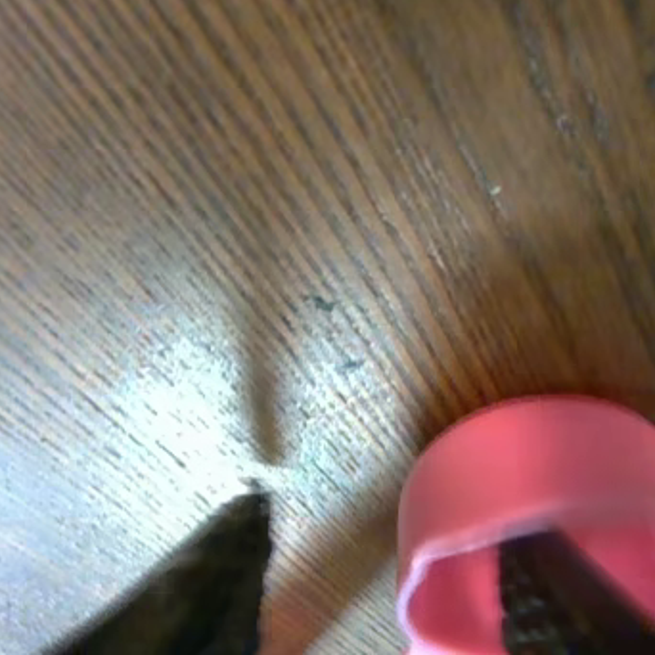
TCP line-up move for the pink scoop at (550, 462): 22 mm to the right; 18 mm up
